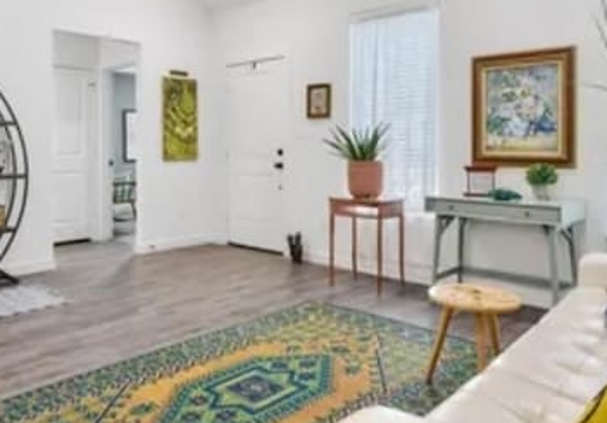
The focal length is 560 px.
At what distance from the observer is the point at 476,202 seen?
381 centimetres

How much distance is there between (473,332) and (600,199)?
49.8 inches

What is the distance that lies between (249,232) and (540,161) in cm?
316

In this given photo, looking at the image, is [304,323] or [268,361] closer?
[268,361]

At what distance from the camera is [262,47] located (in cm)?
567

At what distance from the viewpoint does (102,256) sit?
5689 millimetres

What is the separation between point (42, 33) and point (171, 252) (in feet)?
8.05

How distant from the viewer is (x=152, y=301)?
4059 mm

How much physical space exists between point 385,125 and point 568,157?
4.88 ft

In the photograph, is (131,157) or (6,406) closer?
(6,406)

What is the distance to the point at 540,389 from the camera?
1.77 meters

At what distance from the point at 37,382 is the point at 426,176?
3145mm

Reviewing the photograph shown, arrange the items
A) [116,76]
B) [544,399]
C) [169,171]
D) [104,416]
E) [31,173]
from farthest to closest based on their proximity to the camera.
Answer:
[116,76]
[169,171]
[31,173]
[104,416]
[544,399]

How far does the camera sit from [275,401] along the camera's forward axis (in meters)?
2.55

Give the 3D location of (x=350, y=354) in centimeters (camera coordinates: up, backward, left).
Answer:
(-75, -309, -25)

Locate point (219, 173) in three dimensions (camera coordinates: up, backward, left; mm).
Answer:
(446, -6349, 963)

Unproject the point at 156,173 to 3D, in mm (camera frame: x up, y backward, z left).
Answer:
(408, -5809, 1556)

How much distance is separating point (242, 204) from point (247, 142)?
687 millimetres

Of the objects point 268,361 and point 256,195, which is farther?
point 256,195

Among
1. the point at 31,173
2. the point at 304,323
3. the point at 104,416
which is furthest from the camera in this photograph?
the point at 31,173

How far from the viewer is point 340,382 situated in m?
2.76

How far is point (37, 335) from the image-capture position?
132 inches

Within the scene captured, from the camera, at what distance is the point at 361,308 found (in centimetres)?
396
